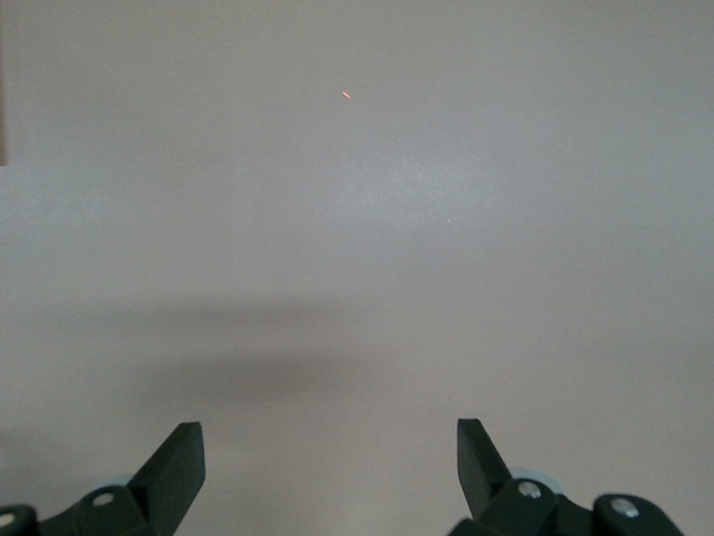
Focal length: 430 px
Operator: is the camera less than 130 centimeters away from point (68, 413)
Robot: yes
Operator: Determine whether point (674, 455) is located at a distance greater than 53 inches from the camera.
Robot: no
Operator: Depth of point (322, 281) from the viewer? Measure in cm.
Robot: approx. 52.9 centimeters
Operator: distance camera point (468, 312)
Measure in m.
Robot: approx. 0.537 meters
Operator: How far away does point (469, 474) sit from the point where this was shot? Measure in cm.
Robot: approx. 13.6 centimeters
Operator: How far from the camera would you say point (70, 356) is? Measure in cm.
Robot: approx. 52.6 centimeters
